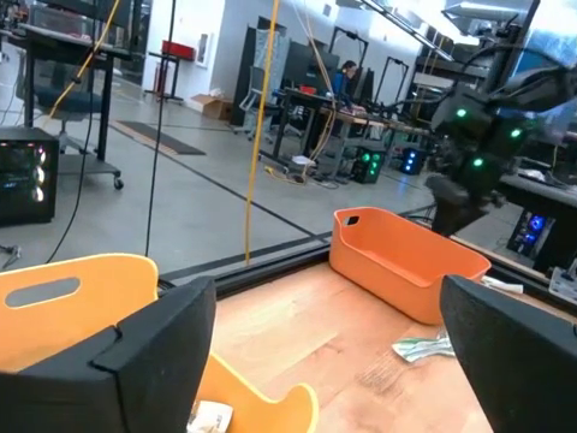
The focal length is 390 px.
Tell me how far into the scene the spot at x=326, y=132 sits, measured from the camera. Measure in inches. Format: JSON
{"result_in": 154.8}

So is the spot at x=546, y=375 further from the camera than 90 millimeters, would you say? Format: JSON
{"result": false}

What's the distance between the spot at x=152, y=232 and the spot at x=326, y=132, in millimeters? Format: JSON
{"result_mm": 2268}

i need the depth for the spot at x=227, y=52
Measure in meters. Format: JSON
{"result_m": 4.948}

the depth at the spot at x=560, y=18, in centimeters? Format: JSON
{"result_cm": 99.2}

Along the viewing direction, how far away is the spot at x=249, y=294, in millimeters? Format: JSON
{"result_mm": 445}

